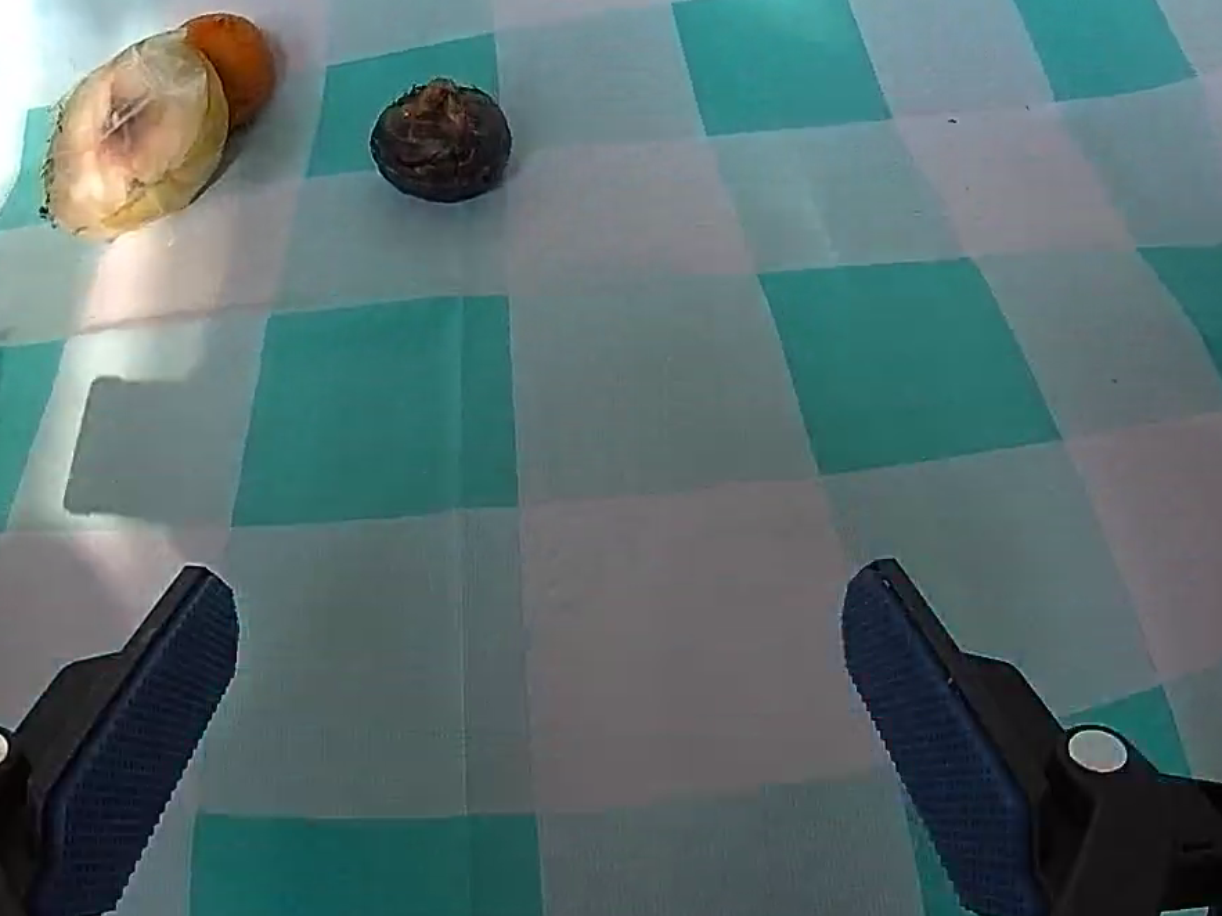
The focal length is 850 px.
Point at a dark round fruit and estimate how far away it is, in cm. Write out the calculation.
Location: (442, 141)
Edges: (382, 174), (502, 114)
Size in the image = √((502 − 382)² + (174 − 114)²) = 134 px
Real size ≈ 3.4 cm
Distance from the camera = focal length × real size / size in the image = 850 × 3.4 / 134 = 21.6 cm
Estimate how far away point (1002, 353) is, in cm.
17.1
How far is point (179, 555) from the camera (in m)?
0.151
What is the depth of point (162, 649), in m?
0.086
